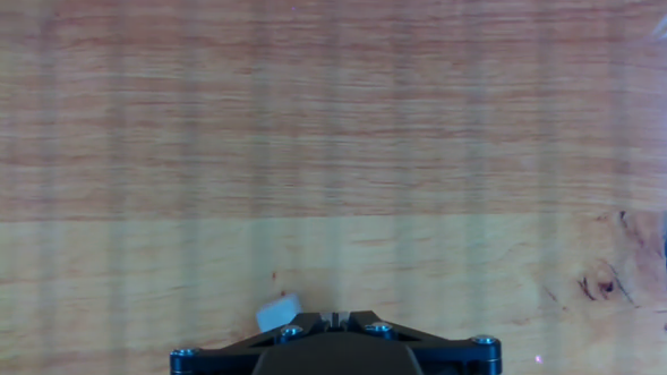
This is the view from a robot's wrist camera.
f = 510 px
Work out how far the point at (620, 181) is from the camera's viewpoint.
approximately 11.2 inches
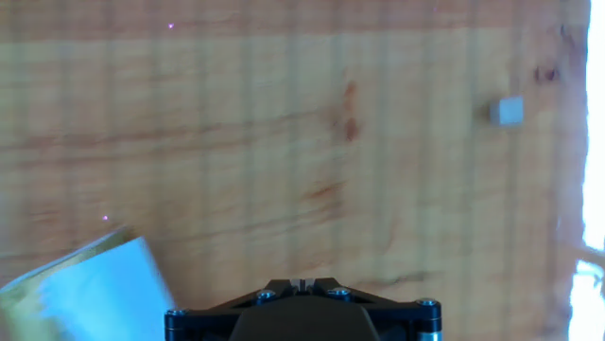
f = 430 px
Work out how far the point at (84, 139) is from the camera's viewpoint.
approximately 15.1 inches
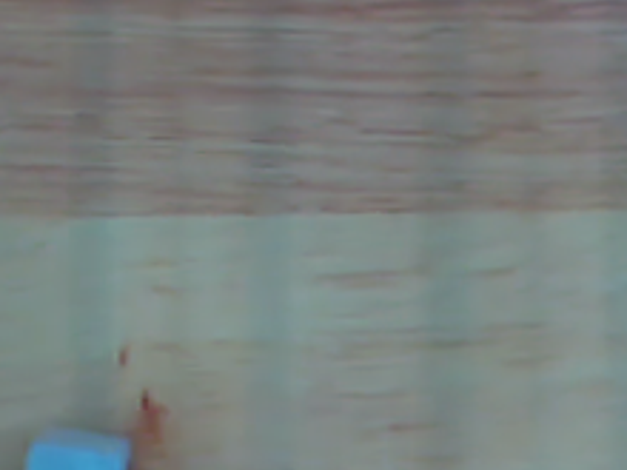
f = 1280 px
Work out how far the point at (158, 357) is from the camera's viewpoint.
approximately 11.5 inches
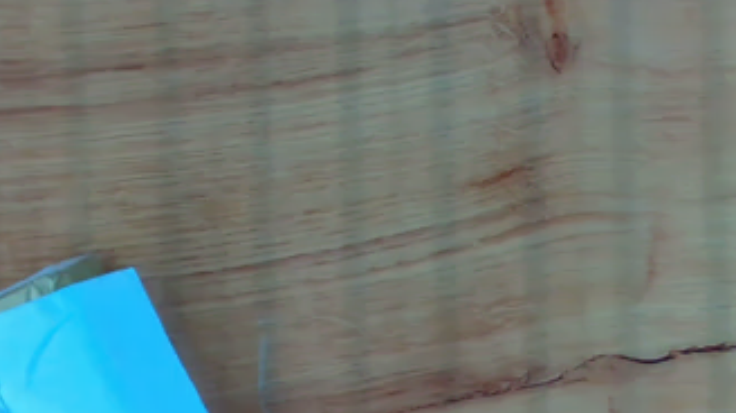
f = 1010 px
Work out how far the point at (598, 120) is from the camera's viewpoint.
approximately 17.7 inches
